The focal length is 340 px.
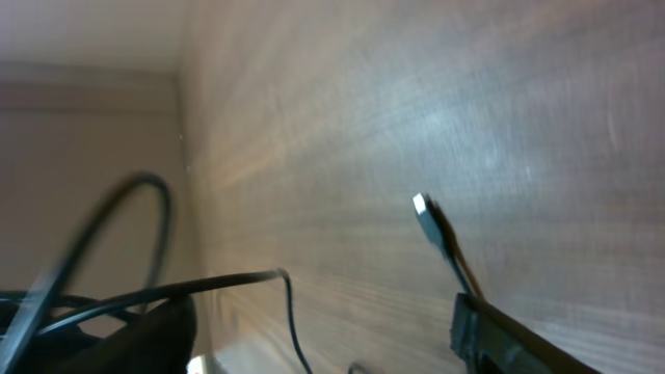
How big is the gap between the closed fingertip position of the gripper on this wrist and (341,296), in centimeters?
22.2

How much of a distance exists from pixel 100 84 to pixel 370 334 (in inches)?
36.45

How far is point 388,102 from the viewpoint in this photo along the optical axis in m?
0.229

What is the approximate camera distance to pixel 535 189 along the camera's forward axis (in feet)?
0.502

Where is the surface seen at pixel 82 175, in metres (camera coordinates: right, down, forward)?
(-0.602, -0.028, 0.816)

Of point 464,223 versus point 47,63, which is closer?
point 464,223

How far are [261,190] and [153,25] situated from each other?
1.713 ft

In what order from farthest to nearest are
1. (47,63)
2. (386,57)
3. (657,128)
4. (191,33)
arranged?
(47,63) > (191,33) > (386,57) > (657,128)

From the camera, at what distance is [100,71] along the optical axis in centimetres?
85.1

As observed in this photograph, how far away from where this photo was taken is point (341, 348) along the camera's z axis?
31.8 cm

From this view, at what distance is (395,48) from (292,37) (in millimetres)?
152

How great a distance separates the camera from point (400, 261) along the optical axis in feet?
0.771

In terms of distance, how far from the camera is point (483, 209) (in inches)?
6.95

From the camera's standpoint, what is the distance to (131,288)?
32.99 inches

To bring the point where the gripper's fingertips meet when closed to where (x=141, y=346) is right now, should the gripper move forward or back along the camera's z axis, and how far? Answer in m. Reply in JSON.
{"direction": "back", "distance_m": 0.027}

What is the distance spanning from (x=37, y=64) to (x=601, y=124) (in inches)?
41.85

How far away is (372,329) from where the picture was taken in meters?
0.272

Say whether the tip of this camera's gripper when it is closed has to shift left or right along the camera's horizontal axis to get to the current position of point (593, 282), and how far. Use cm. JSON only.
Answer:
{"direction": "right", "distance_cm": 10.9}

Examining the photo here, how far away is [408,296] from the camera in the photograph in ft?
0.760

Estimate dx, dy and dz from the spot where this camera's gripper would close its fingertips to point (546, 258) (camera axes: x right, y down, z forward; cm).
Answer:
(9.9, -0.2, 5.8)

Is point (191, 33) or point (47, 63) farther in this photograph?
point (47, 63)

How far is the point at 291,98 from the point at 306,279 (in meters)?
0.195

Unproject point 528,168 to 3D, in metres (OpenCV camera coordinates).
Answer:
(0.092, -0.008, 0.155)

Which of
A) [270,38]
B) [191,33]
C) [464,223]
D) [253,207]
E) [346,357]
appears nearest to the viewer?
[464,223]

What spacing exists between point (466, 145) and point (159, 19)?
745 mm

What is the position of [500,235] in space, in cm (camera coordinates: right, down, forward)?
(8.7, 2.5, 17.0)
